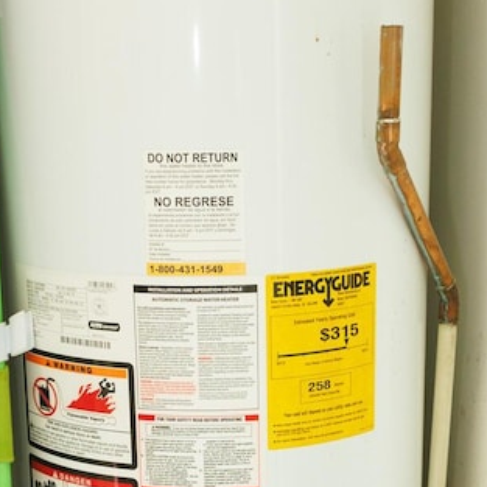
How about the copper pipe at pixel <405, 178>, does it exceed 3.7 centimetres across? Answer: No
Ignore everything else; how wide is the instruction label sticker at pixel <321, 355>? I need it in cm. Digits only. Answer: 10.7
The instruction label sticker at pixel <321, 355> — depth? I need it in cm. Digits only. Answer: 107.0
